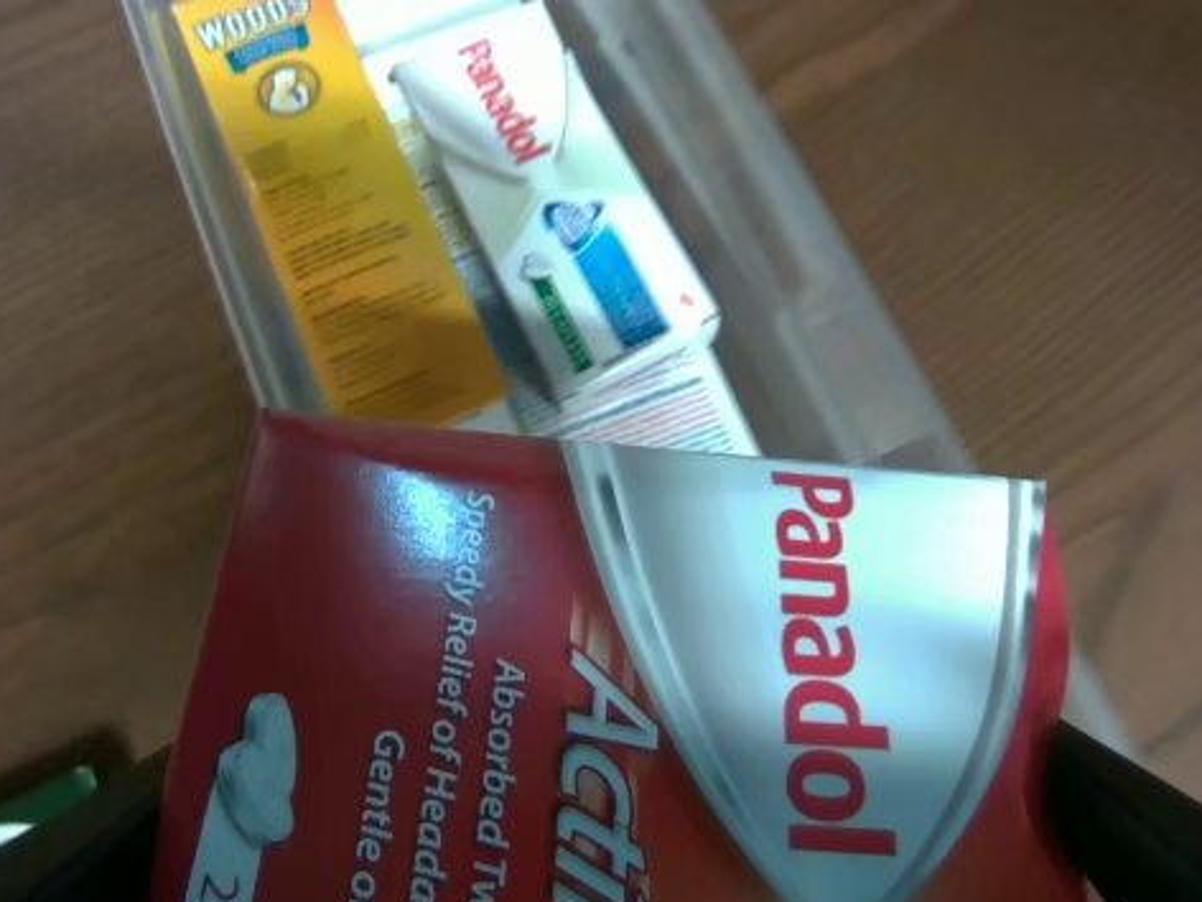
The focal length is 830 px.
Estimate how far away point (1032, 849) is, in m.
0.078
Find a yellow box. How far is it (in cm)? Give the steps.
Pixel: (390, 332)
Edges: (267, 235), (409, 173)
Apparent size = √((409 - 267)² + (235 - 173)²) = 155 px
Physical size ≈ 3.7 cm
Distance = focal length × physical size / apparent size = 830 × 3.7 / 155 = 19.8 cm
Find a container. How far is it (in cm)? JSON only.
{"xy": [828, 380], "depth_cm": 28.4}
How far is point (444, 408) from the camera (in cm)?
18.8
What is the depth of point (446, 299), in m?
0.194
